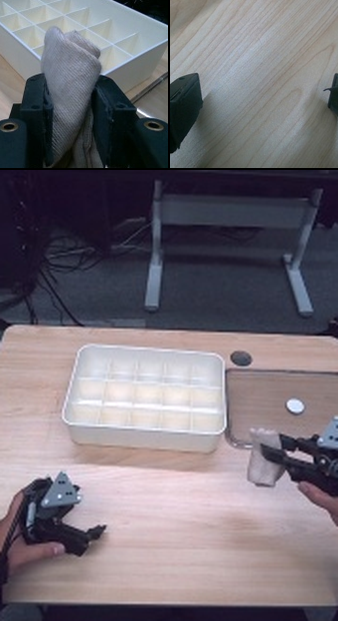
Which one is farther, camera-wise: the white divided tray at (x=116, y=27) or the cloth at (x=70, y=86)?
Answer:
white divided tray
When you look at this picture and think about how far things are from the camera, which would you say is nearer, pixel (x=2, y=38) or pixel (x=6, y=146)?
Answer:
pixel (x=6, y=146)
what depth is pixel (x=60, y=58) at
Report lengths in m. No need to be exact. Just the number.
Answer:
0.09
